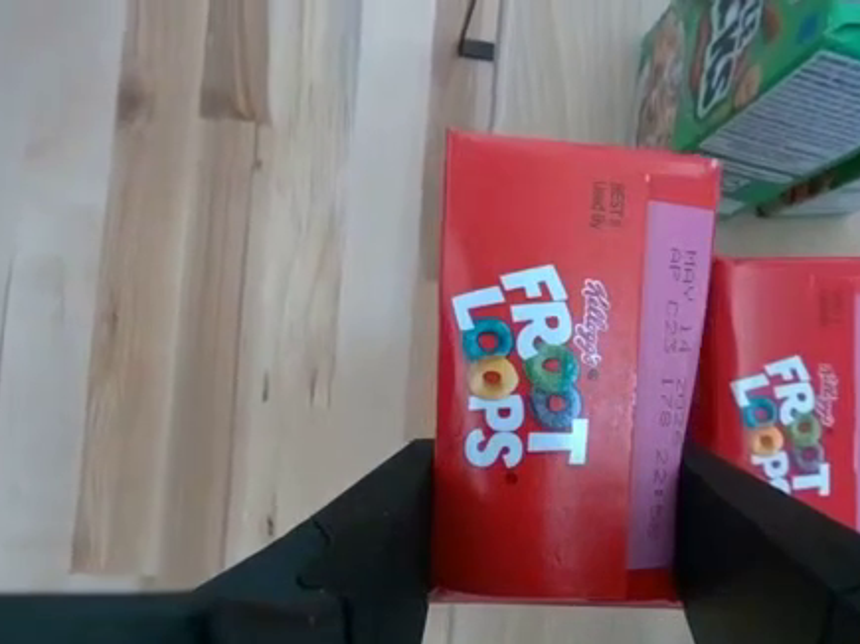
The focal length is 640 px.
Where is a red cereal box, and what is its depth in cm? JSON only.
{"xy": [578, 220], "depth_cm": 9.0}
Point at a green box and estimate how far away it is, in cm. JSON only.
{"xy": [783, 80], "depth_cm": 15.5}
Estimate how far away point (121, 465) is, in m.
0.351
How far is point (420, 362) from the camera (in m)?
0.387
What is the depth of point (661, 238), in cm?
9.1
